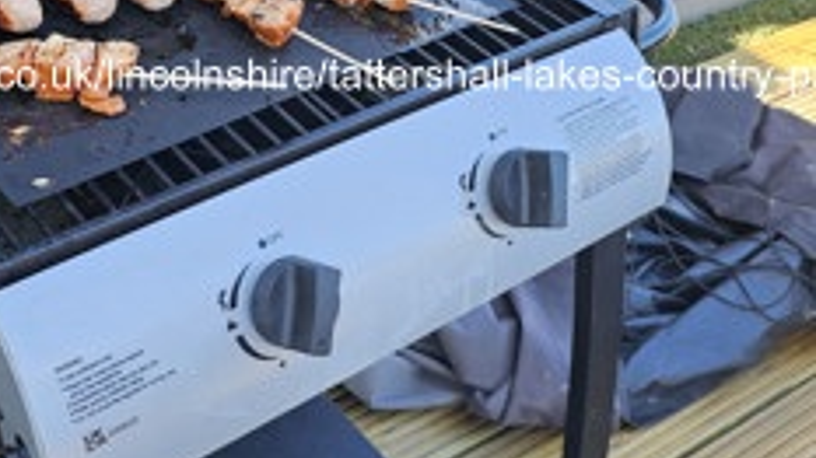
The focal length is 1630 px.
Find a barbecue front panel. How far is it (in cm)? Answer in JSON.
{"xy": [316, 270], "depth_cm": 102.7}
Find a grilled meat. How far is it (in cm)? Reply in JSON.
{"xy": [61, 71], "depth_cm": 111.1}
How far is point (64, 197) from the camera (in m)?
1.051
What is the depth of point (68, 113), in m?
1.111
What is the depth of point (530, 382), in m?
1.941
